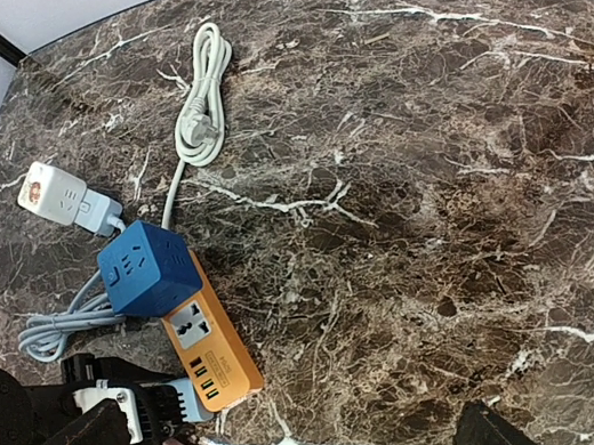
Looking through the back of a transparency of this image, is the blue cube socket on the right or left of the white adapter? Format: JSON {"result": "left"}
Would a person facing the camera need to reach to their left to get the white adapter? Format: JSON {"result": "no"}
